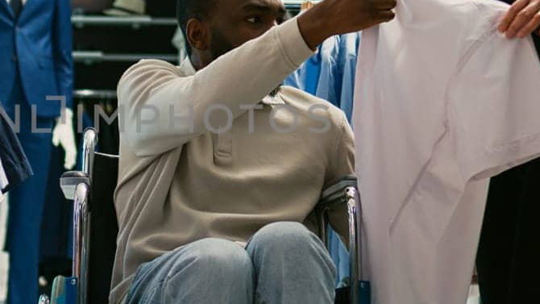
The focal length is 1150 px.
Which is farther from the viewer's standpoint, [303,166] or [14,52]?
[14,52]

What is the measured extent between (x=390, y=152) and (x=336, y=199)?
0.14 m

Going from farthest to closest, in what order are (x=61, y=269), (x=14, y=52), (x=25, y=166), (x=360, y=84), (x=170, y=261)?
(x=61, y=269) → (x=14, y=52) → (x=25, y=166) → (x=360, y=84) → (x=170, y=261)

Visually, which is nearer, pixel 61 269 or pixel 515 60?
pixel 515 60

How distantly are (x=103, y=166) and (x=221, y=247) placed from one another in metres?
0.63

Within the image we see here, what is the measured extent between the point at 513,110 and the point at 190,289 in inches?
25.8

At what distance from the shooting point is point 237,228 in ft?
6.84

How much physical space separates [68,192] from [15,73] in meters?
2.92

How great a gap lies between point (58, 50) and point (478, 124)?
334 cm

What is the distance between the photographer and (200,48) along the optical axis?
7.61 ft

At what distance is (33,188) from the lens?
188 inches

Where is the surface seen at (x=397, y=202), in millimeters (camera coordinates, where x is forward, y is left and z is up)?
(2154, -231, -92)

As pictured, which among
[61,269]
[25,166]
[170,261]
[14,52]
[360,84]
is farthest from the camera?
[61,269]

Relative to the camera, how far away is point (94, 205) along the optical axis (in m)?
2.38

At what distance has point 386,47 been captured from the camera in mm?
2220

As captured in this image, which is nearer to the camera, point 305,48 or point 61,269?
point 305,48

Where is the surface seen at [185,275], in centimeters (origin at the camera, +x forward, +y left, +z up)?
(182, 13, -19)

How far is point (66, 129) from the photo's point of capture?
5.16 m

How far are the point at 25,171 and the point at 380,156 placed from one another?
1.05 meters

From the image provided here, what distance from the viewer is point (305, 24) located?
1967mm

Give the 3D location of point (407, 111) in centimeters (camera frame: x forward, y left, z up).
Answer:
(219, -25, 8)

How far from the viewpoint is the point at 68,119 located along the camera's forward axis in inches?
203

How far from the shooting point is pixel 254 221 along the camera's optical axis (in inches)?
82.5
